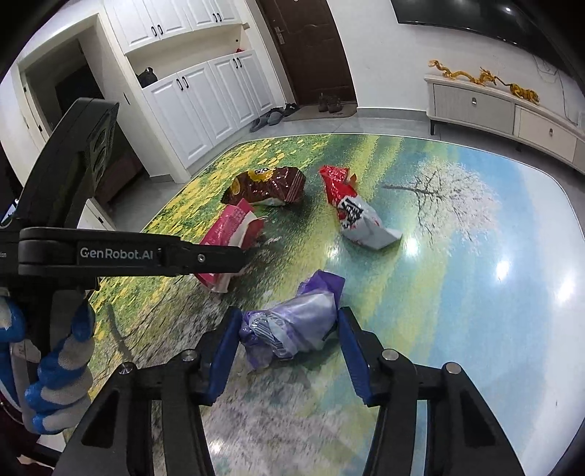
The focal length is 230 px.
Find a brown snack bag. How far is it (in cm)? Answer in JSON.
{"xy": [266, 186], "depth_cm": 20.6}
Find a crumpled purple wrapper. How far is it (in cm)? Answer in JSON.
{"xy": [292, 322], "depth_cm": 10.8}
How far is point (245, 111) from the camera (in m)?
2.010
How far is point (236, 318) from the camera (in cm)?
10.8
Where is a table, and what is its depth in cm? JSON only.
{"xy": [475, 275], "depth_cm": 11.2}
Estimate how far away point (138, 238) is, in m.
0.080
